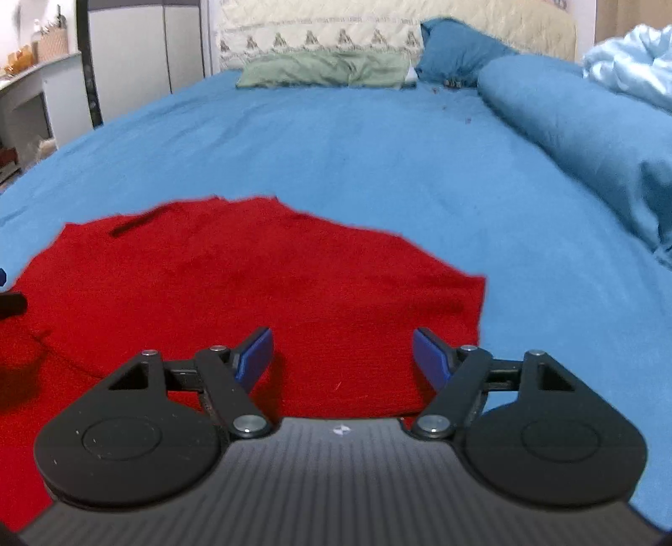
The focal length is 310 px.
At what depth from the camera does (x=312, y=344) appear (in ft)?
0.553

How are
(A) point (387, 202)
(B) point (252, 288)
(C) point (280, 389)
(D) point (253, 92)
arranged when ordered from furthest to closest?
1. (D) point (253, 92)
2. (A) point (387, 202)
3. (B) point (252, 288)
4. (C) point (280, 389)

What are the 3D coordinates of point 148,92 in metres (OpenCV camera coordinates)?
(-0.854, -0.780, 1.010)

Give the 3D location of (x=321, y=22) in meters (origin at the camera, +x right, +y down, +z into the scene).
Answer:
(-0.098, -1.150, 1.116)

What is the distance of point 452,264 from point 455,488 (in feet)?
0.711

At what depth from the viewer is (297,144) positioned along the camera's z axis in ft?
1.466

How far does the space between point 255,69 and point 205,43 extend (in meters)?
0.766

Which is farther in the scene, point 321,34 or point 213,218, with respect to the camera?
point 321,34

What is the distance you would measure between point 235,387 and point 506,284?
0.218m

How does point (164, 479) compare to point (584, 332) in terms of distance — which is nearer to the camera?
point (164, 479)

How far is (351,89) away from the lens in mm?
852

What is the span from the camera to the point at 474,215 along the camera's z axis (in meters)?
0.305

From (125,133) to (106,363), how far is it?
67.0 cm

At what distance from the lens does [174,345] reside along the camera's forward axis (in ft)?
0.529

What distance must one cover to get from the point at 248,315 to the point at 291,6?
157.3cm

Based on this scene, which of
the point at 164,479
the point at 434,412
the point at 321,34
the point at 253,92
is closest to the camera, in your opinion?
the point at 164,479

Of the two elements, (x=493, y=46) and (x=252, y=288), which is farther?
(x=493, y=46)

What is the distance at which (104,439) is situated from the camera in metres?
0.042

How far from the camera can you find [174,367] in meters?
0.085

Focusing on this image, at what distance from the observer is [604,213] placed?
0.307 m

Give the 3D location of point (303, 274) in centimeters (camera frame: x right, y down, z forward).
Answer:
(-2.9, 0.4, 22.8)

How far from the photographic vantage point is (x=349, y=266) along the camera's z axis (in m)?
0.237

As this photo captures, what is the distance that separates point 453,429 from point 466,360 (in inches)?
1.45
